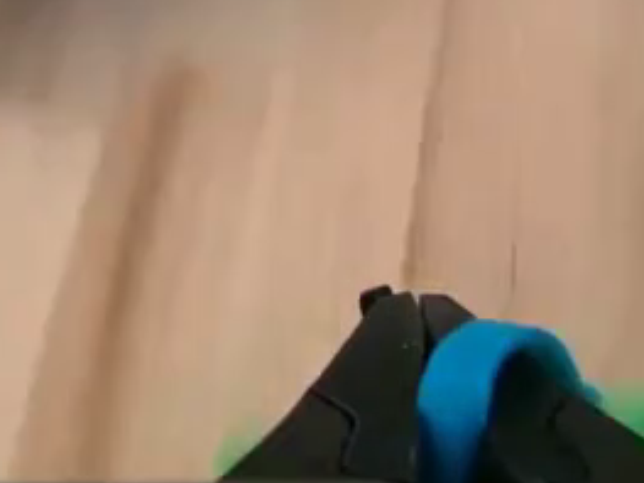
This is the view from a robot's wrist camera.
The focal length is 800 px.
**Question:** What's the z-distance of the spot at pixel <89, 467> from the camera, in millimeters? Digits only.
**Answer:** 206

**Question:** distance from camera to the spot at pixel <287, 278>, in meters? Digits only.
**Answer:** 0.224

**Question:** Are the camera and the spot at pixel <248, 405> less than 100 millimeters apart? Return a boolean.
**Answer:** False

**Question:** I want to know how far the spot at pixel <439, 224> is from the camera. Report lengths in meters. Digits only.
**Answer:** 0.231

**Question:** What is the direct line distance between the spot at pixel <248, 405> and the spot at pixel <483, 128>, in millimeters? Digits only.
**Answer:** 108

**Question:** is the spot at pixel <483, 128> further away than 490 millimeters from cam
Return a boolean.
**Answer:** False

